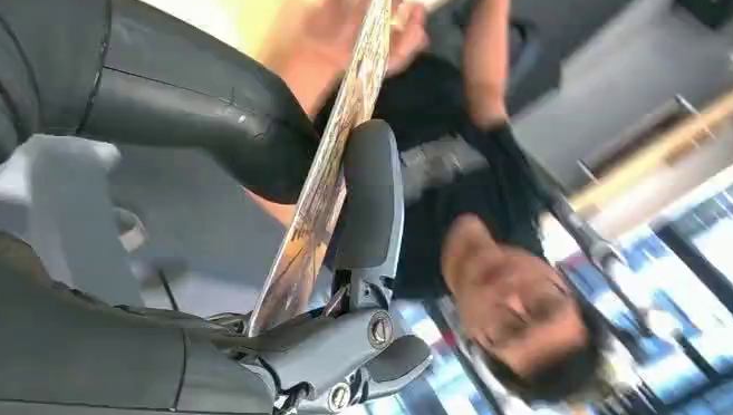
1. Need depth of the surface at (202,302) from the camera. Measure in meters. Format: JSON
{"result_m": 3.08}
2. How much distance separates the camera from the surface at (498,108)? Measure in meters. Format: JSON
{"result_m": 1.12}
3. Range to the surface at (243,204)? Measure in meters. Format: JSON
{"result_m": 2.39}
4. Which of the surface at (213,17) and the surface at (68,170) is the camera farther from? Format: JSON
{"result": "surface at (68,170)"}
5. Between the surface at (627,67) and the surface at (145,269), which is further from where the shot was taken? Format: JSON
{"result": "surface at (627,67)"}
